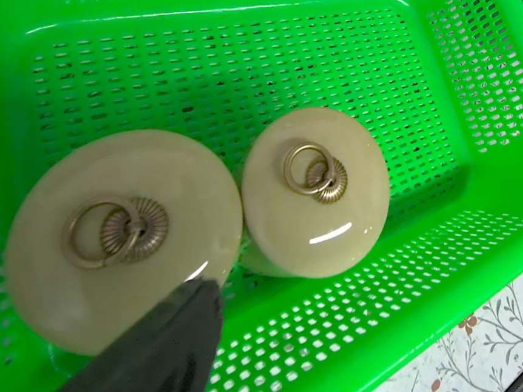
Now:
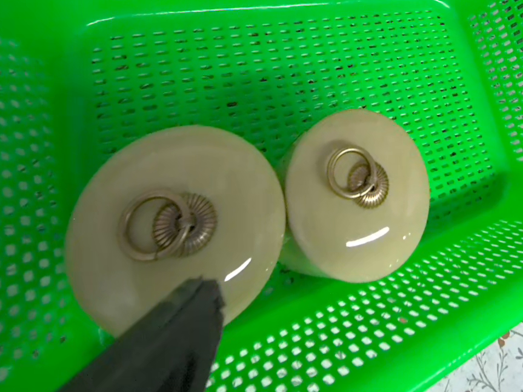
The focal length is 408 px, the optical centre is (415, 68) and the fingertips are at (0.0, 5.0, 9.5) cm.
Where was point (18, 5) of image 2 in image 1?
out of view
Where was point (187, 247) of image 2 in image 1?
[137, 252]
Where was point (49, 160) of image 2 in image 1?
out of view
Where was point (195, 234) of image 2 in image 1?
[146, 238]
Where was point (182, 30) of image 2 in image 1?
[132, 36]
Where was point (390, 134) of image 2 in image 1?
[349, 131]
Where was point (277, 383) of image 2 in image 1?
[240, 385]
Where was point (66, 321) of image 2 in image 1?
[11, 342]
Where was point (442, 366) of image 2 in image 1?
[404, 353]
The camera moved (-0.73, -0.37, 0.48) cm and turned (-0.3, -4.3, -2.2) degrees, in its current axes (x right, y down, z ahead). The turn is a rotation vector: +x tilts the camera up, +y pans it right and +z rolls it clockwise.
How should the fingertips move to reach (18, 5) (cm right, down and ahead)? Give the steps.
Same point in image 1: out of view, so can't triangulate
Depth by eye ≈ 19.8 cm
Right of the camera ≈ -19.3 cm
Down from the camera ≈ -2.9 cm
From the fingertips = (right, down, depth) - fingertips = (-19.3, -2.9, 19.8) - (0.0, 5.0, 9.5) = (-19.3, -7.9, 10.3) cm
Would closing now pinch that exact spot? no
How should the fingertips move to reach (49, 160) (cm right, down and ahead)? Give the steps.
Same point in image 1: out of view, so can't triangulate
Depth by eye ≈ 20.4 cm
Right of the camera ≈ -18.3 cm
Down from the camera ≈ 4.3 cm
From the fingertips = (right, down, depth) - fingertips = (-18.3, 4.3, 20.4) - (0.0, 5.0, 9.5) = (-18.3, -0.7, 10.9) cm
Would closing now pinch that exact spot? no
